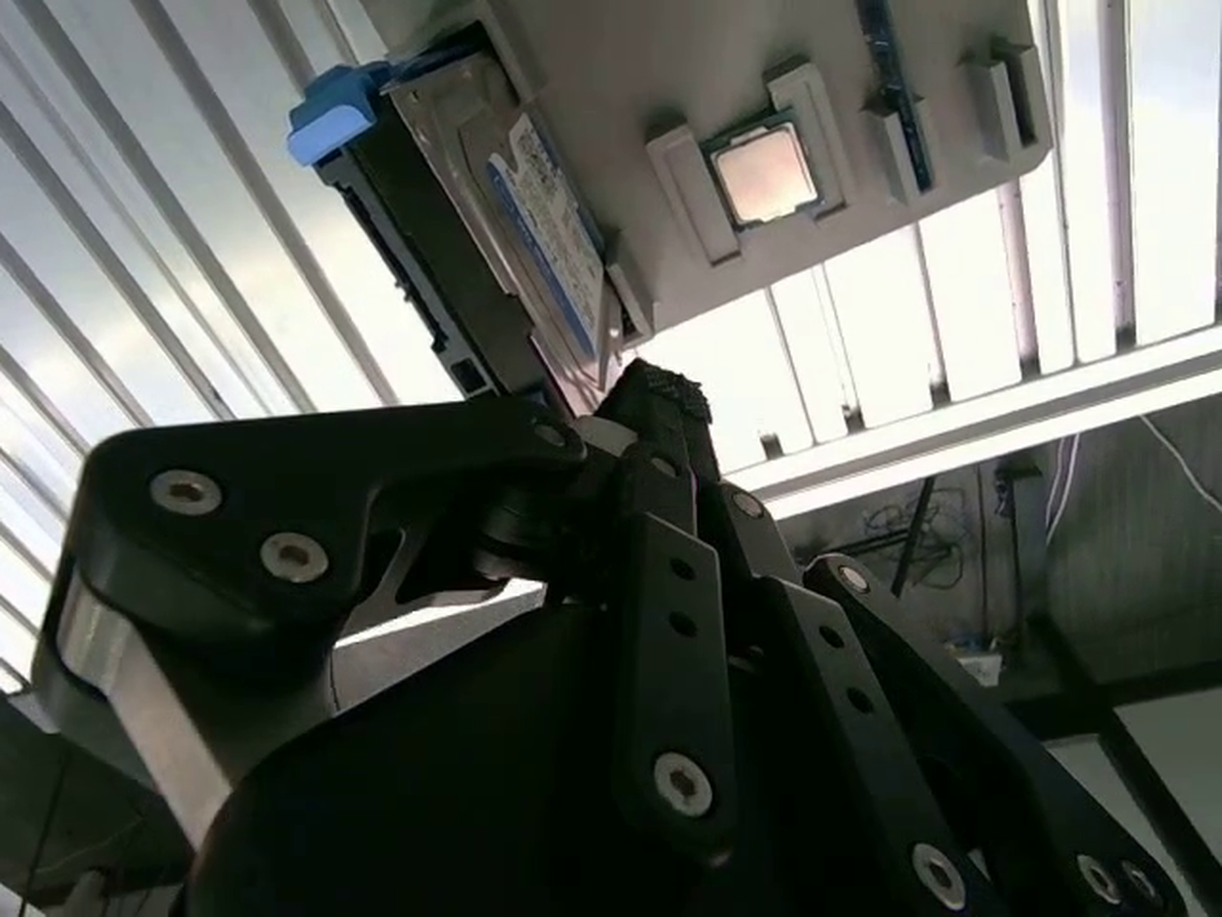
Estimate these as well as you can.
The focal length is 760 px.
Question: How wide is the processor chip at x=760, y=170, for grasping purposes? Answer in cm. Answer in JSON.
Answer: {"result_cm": 3.1}

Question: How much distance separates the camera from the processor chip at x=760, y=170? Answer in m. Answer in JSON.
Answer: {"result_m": 0.280}

